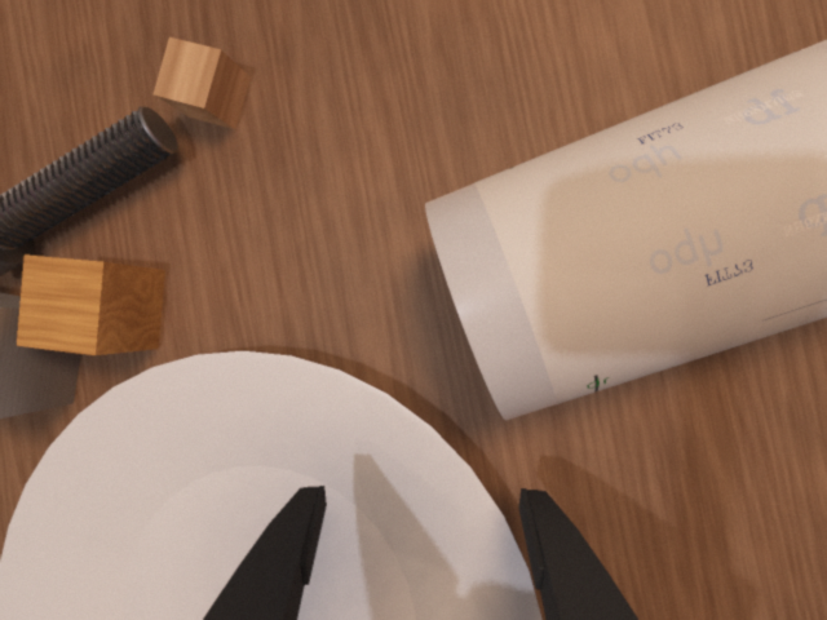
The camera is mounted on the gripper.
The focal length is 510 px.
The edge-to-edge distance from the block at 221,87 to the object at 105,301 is 6.4 cm.
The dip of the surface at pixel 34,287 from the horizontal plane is 0 deg.
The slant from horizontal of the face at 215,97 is 89 deg.
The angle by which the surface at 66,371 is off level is 90 deg.
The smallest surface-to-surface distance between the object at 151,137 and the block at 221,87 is 0.6 cm.
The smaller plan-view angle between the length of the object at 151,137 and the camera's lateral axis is 26 deg.
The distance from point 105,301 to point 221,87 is 9.0 cm.
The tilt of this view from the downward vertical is 10 deg.
